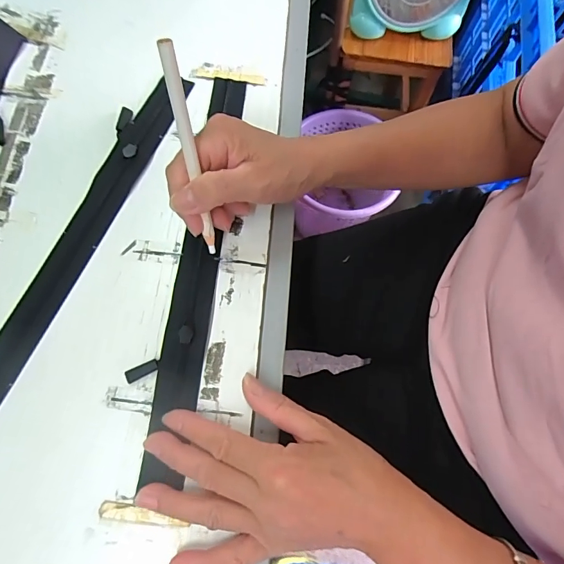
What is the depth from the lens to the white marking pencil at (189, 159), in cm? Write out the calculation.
Edge pixels: (164, 38), (212, 255)
Real size across the line of sight ≈ 14.8 cm
Apparent size = sqrt((212 - 164)^2 + (255 - 38)^2) = 222 px
Focal length ≈ 400 px
Depth = focal length * real size / apparent size = 400 * 14.8 / 222 = 26.7 cm
